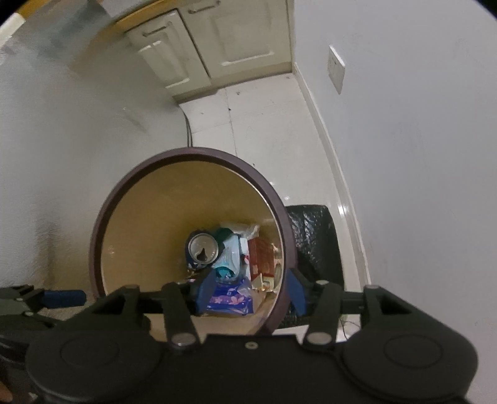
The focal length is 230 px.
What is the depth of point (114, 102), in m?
0.426
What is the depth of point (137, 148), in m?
0.511
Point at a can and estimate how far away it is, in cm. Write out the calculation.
Pixel: (201, 249)
Opposite edges: (185, 252), (218, 245)
Size in the image = √((218 - 185)² + (252 - 245)²) = 34 px
True size ≈ 6.0 cm
Depth = focal length × true size / size in the image = 230 × 6.0 / 34 = 40.6 cm
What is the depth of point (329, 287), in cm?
9.0
